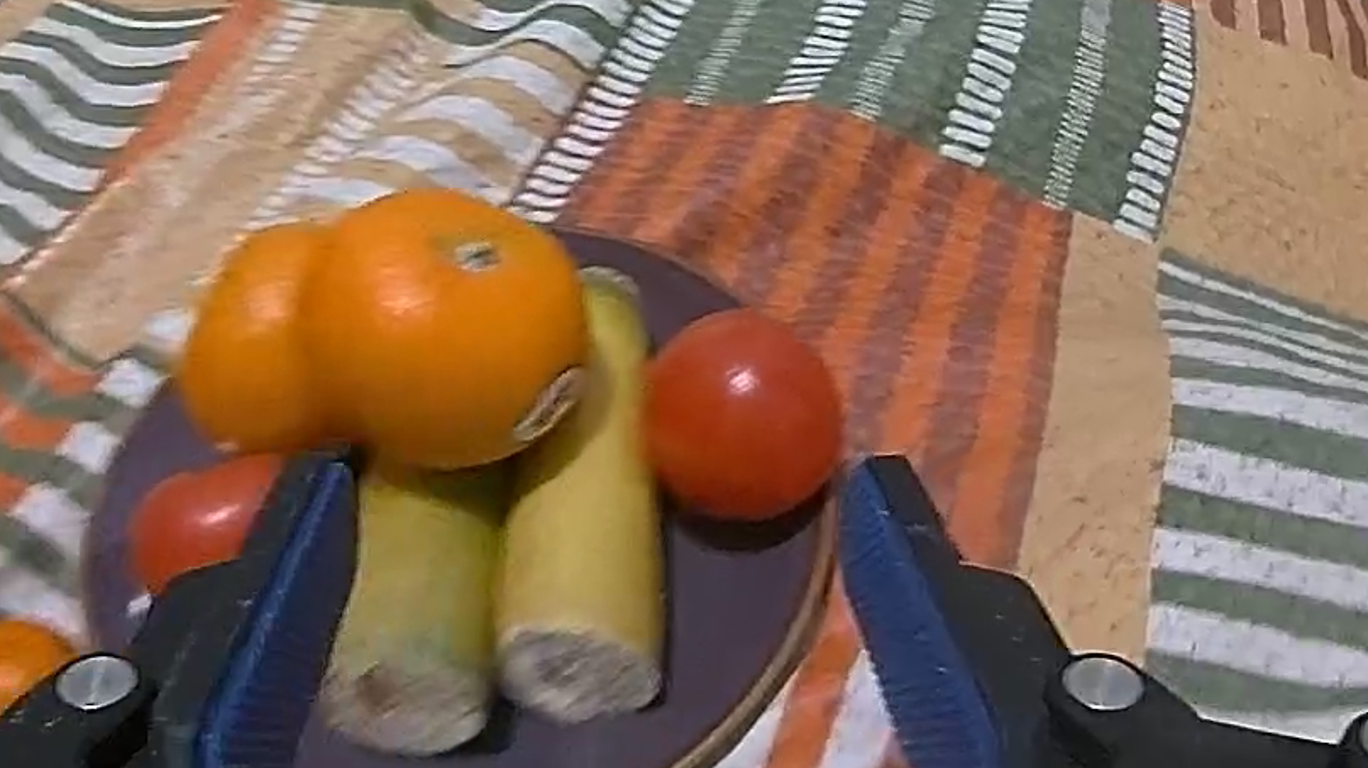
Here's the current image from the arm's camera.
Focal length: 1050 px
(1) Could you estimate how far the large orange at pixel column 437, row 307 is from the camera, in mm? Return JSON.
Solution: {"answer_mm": 201}
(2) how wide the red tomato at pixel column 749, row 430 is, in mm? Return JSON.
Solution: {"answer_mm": 43}
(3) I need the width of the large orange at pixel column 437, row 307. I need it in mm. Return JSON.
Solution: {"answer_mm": 57}
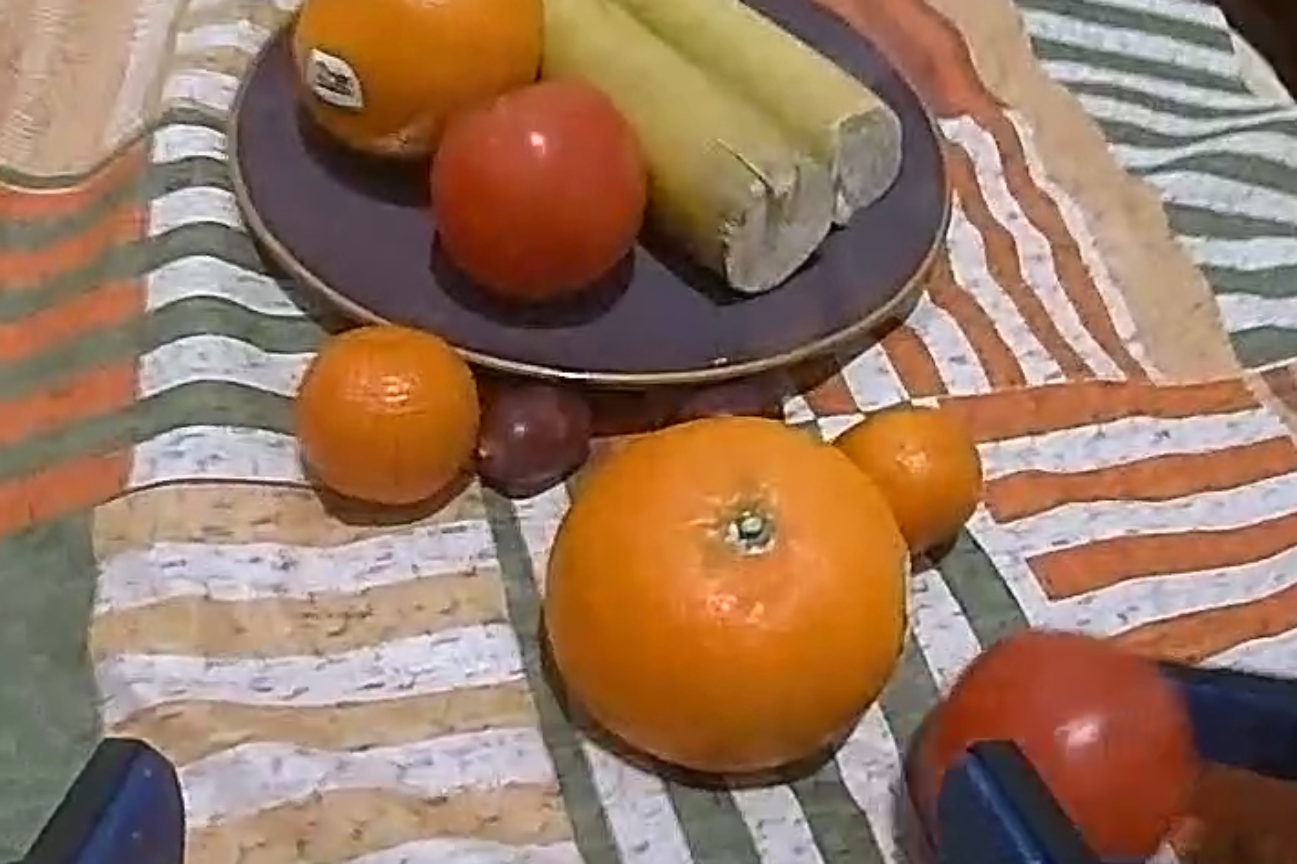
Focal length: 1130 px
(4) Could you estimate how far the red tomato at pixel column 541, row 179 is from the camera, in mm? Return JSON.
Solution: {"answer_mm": 234}
